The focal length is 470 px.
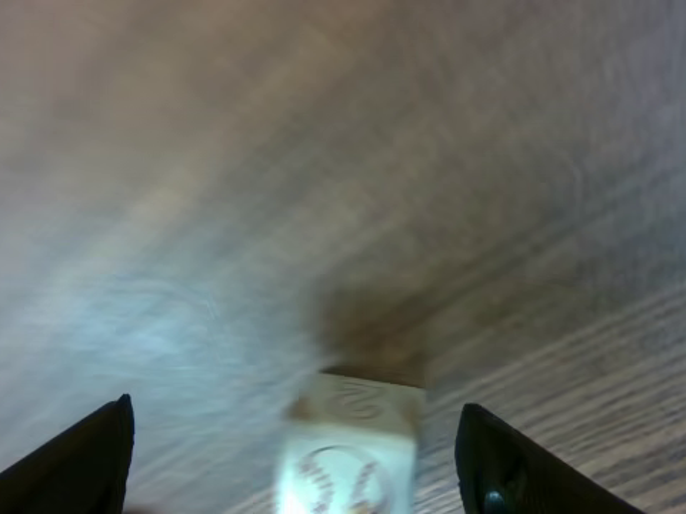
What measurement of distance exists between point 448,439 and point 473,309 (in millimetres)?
35

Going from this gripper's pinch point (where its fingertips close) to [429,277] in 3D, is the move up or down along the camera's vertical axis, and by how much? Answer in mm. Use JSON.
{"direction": "up", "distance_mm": 29}

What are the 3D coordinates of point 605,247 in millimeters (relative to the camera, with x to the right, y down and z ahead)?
(60, -2, 113)

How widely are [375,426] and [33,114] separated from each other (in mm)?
145

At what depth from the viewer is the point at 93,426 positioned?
0.08 metres

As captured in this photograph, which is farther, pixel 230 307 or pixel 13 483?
pixel 230 307

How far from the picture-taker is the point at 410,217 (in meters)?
0.12

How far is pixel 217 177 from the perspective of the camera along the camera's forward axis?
13.1 centimetres

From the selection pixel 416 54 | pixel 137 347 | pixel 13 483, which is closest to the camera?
pixel 13 483

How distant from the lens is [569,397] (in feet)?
0.39

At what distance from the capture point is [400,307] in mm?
124

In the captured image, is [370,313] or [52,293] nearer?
[370,313]

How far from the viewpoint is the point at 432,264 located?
12.1cm

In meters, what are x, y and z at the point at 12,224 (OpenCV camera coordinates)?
(-0.115, -0.011, 0.150)

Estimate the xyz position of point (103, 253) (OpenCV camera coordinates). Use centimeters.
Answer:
(-7.7, -0.1, 14.2)

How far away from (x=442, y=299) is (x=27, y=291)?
5.43 inches

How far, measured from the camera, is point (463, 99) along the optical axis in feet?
0.38

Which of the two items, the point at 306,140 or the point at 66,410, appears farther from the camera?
the point at 66,410

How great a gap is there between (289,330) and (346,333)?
0.02m

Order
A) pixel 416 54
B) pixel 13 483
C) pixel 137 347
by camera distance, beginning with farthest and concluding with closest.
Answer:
1. pixel 137 347
2. pixel 416 54
3. pixel 13 483

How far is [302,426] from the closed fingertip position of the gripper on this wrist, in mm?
8

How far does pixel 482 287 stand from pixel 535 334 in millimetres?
17

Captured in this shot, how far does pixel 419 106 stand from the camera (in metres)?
0.12

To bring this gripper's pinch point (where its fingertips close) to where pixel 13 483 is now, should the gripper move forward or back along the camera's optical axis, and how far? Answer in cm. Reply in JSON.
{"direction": "back", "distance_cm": 3.7}

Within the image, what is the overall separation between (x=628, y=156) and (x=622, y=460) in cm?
7.1

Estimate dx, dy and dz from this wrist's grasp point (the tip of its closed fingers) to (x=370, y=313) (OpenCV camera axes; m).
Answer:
(0.017, -0.020, 0.031)

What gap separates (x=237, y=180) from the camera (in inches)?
5.13
